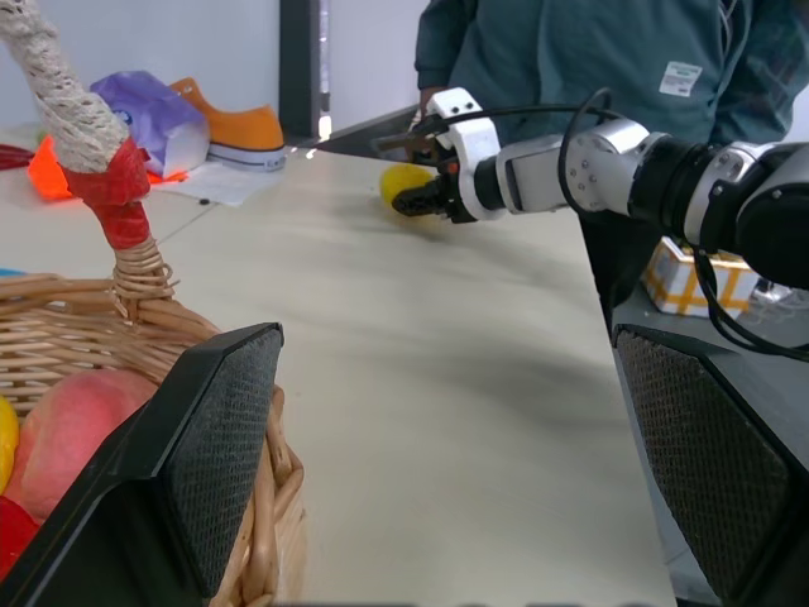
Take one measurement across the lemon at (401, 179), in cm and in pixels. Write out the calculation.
True span ≈ 5.1 cm
Endpoints: (380, 194), (420, 167)
Span in the image = sqrt((420 - 380)^2 + (194 - 167)^2) = 48 px
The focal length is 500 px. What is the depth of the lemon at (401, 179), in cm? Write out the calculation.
Depth = focal length * true span / span in the image = 500 * 5.1 / 48 = 53.1 cm
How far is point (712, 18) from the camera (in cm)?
73.5
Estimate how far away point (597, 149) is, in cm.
35.0
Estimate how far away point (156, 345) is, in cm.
19.2
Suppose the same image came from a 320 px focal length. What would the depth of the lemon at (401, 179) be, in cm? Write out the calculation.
Depth = focal length * true span / span in the image = 320 * 5.1 / 48 = 34.0 cm
